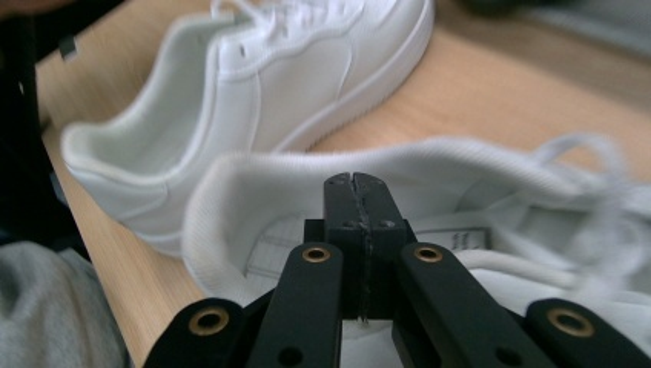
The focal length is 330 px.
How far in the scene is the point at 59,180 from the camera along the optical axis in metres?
0.317

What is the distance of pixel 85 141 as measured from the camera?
172 mm

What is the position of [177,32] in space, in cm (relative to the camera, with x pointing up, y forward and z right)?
(8.6, 18.8, -8.4)

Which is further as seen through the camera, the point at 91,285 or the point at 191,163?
the point at 91,285

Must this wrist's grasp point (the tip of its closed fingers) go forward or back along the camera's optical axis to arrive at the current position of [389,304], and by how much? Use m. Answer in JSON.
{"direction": "back", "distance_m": 0.036}

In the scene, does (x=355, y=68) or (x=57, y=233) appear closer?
(x=355, y=68)

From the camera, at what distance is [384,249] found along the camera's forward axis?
75 millimetres

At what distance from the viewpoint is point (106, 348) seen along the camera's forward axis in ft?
0.707

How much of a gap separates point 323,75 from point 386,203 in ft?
0.459

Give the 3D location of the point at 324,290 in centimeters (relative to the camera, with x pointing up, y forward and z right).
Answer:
(-1.9, 6.0, 0.0)

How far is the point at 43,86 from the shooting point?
15.97 inches

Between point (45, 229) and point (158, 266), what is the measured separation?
0.675ft

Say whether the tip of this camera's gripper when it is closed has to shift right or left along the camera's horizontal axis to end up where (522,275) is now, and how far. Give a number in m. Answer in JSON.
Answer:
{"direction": "right", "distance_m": 0.065}

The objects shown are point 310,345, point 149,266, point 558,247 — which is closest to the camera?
point 310,345

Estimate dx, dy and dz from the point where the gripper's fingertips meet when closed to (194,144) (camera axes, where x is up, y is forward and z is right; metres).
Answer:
(0.027, 0.062, -0.077)

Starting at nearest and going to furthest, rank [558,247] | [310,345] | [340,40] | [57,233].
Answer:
[310,345]
[558,247]
[340,40]
[57,233]

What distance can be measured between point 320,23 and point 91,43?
38.9 cm

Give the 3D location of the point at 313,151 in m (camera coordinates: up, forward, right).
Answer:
(0.024, 0.250, -0.008)

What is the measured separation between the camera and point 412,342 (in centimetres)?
6.7

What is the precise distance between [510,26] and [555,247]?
0.198m

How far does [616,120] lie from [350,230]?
0.218 metres

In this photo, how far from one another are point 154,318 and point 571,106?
30.4 centimetres

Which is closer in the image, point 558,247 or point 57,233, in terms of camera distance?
point 558,247

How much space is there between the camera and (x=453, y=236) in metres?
0.150

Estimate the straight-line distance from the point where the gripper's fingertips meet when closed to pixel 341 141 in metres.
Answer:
0.140

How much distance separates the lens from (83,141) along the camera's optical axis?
17.1 cm

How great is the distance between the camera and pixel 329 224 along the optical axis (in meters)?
0.078
